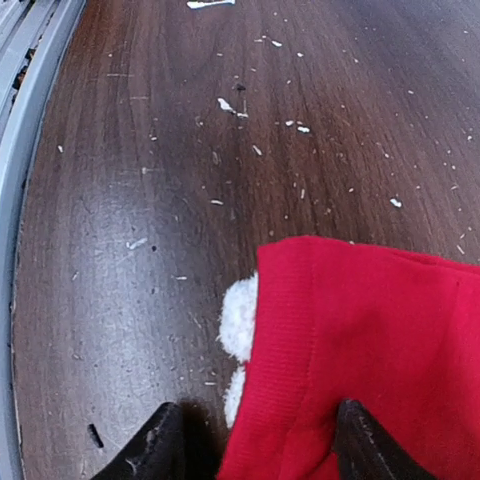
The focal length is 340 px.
### sideways and vertical correction to aim the gripper at the red sock in cm?
6.5 to the right / 1.3 up

### What's the depth to the red sock in cm?
9.7

